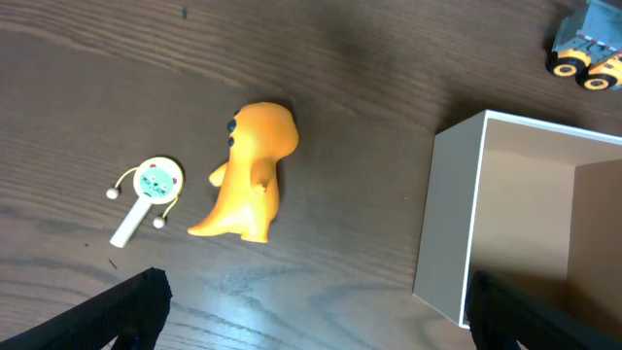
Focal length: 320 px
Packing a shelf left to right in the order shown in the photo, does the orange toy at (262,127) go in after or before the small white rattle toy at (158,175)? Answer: after
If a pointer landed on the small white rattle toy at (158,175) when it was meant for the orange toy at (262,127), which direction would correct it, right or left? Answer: right
